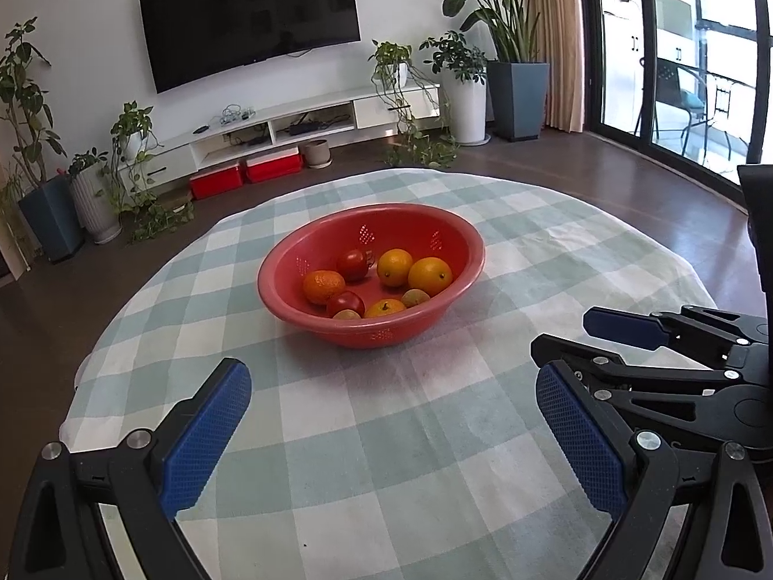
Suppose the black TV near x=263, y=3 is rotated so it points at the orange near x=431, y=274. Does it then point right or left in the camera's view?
right
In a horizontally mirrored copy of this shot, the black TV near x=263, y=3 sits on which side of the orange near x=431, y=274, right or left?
right
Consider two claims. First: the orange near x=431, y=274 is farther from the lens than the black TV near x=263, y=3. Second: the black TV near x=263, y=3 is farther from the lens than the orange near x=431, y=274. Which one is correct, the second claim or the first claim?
the second claim
